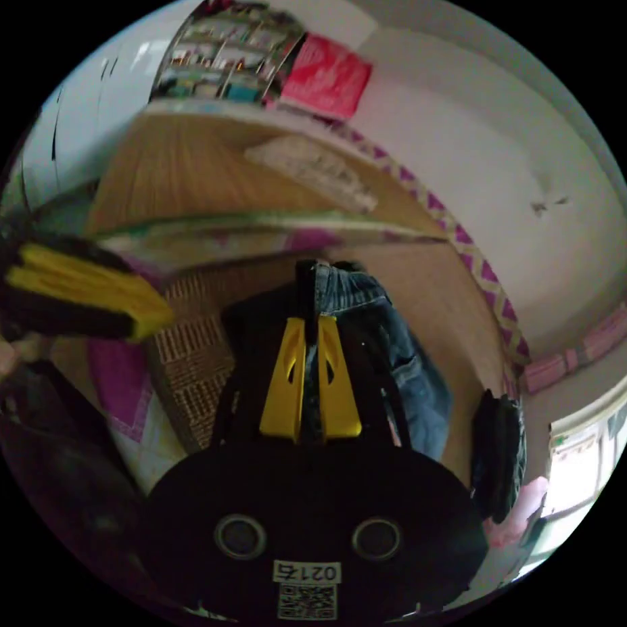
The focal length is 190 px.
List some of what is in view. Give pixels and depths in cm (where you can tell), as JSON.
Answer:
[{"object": "blue jeans", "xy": [401, 373]}, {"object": "woven mat", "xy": [191, 353], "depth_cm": 18.9}]

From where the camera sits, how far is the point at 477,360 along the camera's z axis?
566 millimetres

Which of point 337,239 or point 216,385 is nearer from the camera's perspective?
point 216,385

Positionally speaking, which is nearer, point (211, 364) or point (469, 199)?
point (211, 364)

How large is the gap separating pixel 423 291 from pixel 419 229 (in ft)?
1.801

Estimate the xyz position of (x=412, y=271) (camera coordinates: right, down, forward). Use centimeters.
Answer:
(31.7, -13.4, 55.9)

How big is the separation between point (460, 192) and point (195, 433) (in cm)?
200.1

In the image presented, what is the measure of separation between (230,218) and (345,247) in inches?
9.96

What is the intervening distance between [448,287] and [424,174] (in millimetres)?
1314

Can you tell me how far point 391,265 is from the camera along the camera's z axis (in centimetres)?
49.8

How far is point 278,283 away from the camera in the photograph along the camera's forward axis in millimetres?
283

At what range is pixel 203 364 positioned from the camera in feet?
0.625

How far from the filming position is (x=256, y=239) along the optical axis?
299 mm

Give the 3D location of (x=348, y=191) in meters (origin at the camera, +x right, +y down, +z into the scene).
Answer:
(0.113, -0.395, 0.544)

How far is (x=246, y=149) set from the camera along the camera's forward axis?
1.440 feet

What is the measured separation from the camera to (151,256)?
204 mm

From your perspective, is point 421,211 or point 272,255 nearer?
point 272,255

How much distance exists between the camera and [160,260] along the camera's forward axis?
0.209 meters
